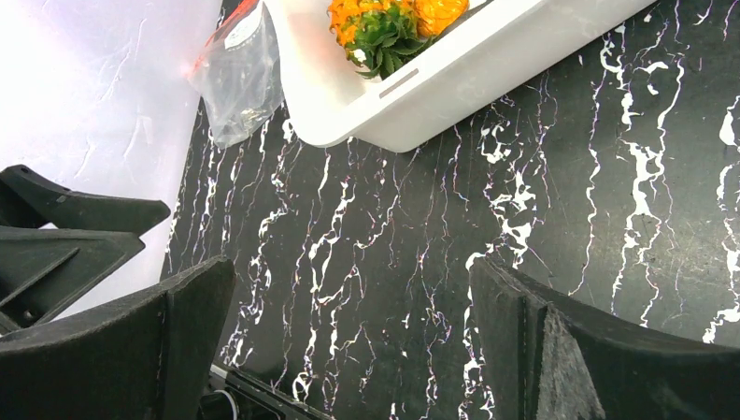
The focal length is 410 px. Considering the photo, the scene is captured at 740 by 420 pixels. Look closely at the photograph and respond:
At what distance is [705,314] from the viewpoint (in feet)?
0.964

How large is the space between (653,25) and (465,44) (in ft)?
0.643

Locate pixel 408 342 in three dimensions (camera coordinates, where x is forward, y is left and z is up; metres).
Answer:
(0.426, -0.041, -0.141)

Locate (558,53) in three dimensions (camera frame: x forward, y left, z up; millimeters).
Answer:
(369, -172, 142)

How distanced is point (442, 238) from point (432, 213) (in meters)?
0.031

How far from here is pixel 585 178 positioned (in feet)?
1.177

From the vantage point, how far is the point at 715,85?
318 millimetres

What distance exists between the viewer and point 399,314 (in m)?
0.437

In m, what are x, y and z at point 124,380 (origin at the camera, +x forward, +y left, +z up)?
(0.082, 0.050, -0.035)

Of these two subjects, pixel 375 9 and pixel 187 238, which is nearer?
pixel 375 9

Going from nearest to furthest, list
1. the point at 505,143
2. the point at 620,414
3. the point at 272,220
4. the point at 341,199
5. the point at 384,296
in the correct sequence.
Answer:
the point at 620,414 < the point at 505,143 < the point at 384,296 < the point at 341,199 < the point at 272,220

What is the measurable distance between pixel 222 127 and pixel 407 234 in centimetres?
38.8

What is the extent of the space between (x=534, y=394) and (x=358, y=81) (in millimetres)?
438

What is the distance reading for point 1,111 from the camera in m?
0.555

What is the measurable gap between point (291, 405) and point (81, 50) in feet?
1.992

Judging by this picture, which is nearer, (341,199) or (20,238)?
(20,238)

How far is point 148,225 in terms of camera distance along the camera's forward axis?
34.8 cm

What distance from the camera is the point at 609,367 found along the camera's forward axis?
0.065 meters

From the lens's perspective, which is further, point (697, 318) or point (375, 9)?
point (375, 9)

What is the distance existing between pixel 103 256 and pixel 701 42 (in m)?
0.475

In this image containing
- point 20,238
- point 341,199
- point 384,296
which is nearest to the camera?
point 20,238

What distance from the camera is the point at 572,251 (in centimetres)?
35.4

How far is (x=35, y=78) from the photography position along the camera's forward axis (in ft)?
1.901
